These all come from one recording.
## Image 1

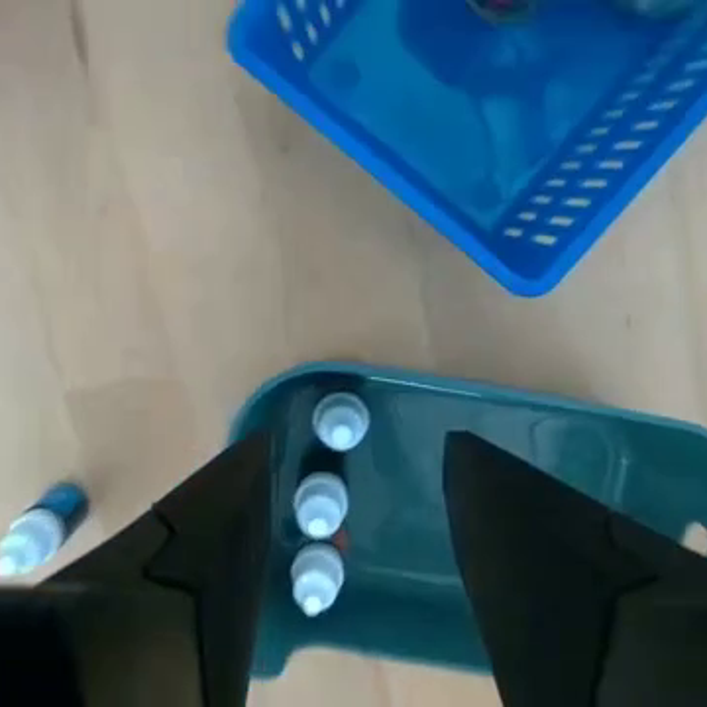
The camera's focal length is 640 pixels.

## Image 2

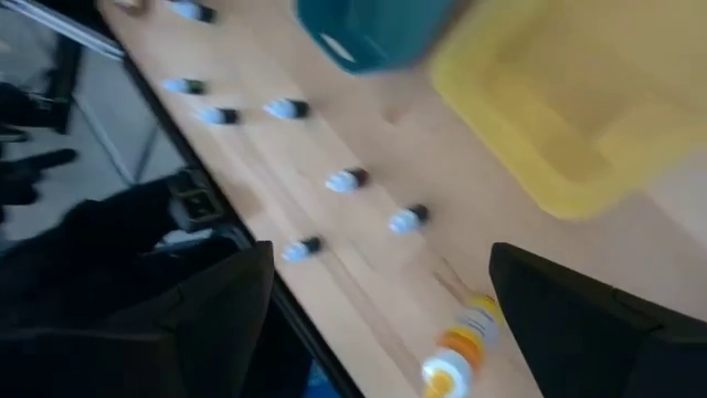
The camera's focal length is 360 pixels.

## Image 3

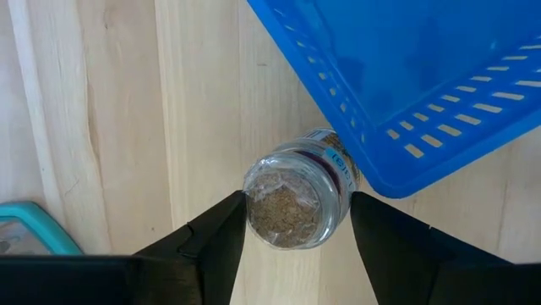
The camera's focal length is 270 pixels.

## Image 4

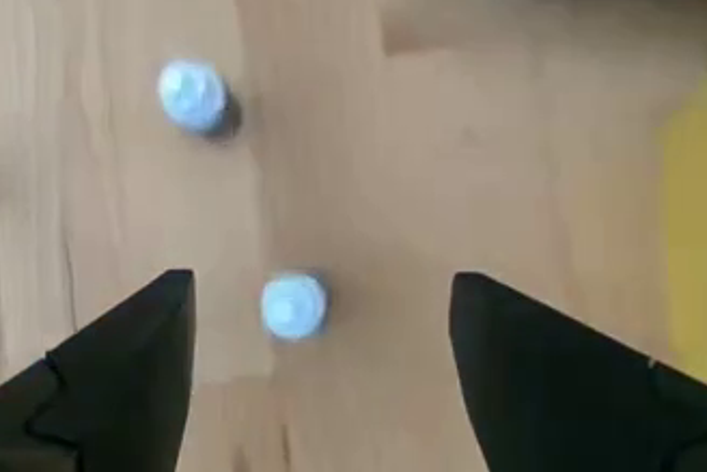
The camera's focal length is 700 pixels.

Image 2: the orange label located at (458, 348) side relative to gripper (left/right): Right
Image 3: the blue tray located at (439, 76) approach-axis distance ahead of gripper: 41 mm
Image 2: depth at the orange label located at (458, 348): 234 mm
